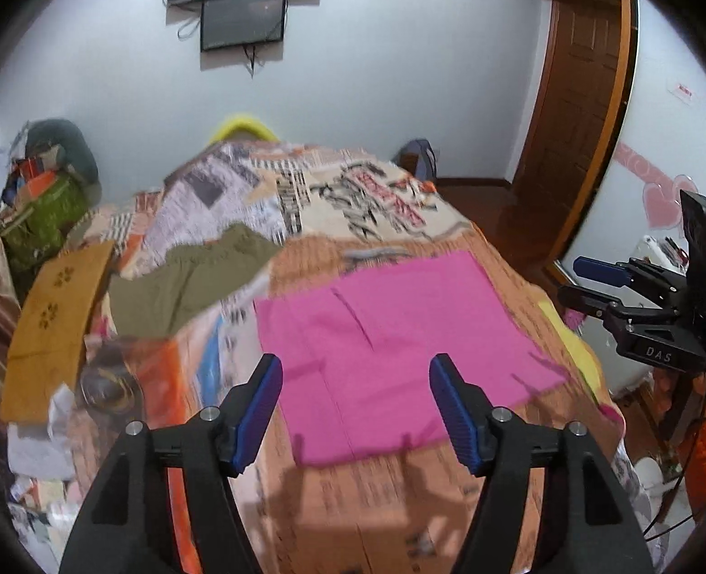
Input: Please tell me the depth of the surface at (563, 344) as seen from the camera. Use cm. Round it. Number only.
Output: 33
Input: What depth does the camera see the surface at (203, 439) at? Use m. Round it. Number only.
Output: 0.06
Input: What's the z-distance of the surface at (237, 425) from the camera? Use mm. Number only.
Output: 70
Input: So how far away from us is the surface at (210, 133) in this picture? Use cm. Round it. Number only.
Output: 116
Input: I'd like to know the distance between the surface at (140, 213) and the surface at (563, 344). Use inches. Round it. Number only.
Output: 45
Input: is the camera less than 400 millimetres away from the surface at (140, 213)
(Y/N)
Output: N.
